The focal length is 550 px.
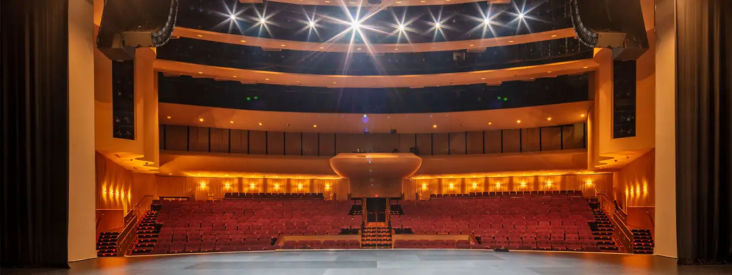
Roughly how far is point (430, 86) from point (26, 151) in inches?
896

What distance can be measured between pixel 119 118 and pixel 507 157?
67.6 ft

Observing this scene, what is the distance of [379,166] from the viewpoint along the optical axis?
28.4 metres

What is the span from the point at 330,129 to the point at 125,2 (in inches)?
823

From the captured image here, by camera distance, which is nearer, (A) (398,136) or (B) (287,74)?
(B) (287,74)

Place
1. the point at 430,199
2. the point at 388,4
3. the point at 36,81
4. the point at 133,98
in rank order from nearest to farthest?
the point at 36,81 → the point at 133,98 → the point at 388,4 → the point at 430,199

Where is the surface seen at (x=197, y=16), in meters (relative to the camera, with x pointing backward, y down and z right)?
(-23.17, -5.10, -7.10)

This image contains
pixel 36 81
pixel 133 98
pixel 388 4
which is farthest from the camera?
pixel 388 4

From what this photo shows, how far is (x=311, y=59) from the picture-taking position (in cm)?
2808

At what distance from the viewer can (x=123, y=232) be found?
20.8 meters

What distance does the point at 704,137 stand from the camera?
1155 cm

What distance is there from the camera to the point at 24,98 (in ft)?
36.5

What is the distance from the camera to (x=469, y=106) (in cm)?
3003

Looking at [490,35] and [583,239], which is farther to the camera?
[490,35]

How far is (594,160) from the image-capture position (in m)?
25.7

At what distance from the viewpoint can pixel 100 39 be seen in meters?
12.2

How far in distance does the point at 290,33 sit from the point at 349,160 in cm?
691

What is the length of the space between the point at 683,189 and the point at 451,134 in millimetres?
22976

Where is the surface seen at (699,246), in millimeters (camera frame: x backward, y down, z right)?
(-11500, 2279, 6979)

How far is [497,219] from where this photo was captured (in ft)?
81.8

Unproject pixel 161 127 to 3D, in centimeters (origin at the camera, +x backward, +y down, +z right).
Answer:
(-2958, -51, -1099)

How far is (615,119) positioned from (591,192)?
13070 millimetres

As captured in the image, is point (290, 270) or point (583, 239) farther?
point (583, 239)
